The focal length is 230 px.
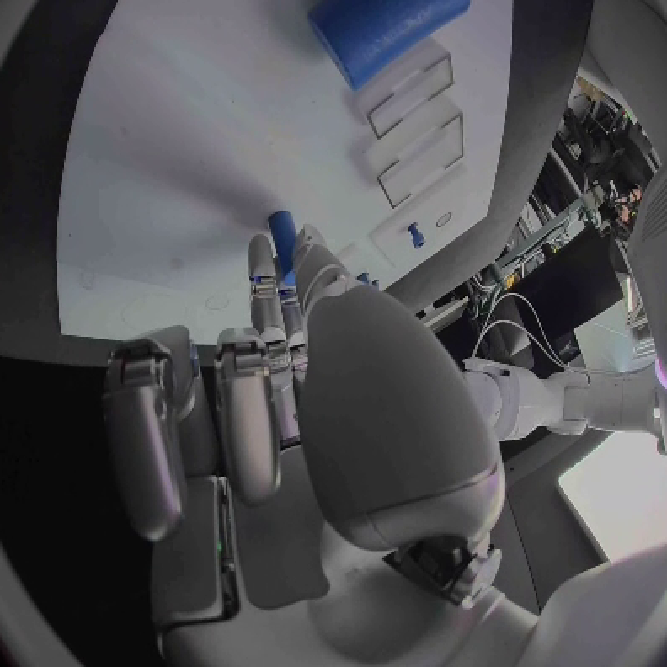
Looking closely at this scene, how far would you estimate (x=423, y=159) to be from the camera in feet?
0.421

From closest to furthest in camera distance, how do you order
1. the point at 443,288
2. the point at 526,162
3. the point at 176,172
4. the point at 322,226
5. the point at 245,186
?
1. the point at 176,172
2. the point at 245,186
3. the point at 322,226
4. the point at 526,162
5. the point at 443,288

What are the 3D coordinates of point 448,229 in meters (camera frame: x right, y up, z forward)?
(0.158, 0.111, 0.269)

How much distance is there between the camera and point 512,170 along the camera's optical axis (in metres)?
0.212

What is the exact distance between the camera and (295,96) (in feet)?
0.278

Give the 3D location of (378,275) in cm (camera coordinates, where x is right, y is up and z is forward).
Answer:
(6.1, 6.4, 30.1)

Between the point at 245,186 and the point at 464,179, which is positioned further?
the point at 464,179

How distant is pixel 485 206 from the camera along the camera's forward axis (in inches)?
10.16

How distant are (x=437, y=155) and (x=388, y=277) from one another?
0.661ft

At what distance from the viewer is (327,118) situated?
101mm

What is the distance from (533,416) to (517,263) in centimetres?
105.6

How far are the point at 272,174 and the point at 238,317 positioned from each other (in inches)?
6.02

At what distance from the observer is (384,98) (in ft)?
0.316

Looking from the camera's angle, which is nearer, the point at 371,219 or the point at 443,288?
the point at 371,219

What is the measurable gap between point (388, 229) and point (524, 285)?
138.8cm

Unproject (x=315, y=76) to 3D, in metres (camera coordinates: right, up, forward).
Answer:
(-0.010, 0.097, 0.079)

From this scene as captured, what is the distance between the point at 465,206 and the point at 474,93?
146mm

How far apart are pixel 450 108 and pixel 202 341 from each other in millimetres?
303

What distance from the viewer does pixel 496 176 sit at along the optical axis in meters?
0.212

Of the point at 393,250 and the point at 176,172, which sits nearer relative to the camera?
the point at 176,172

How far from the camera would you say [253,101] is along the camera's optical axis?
0.079 m

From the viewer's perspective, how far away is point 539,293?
97.6cm

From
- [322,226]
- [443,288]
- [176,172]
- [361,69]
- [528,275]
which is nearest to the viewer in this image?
[361,69]
